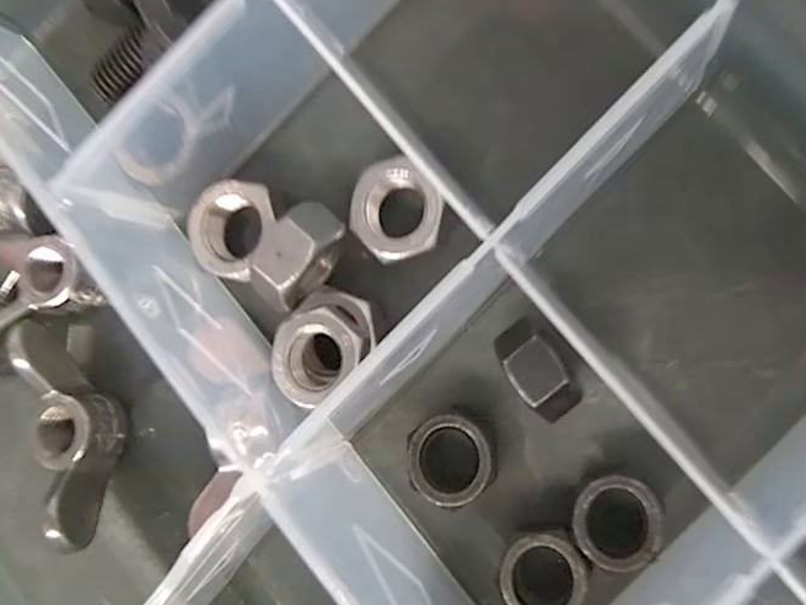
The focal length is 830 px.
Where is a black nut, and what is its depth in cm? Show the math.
Position in the image: (533, 365)
Edge pixels: (509, 327), (565, 412)
Size in the image = √((565 - 509)² + (412 - 327)²) = 102 px
True size ≈ 2.2 cm
Depth = focal length · true size / size in the image = 830 · 2.2 / 102 = 17.9 cm
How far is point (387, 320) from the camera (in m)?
0.218
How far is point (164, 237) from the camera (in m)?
0.212
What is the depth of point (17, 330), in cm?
20.9
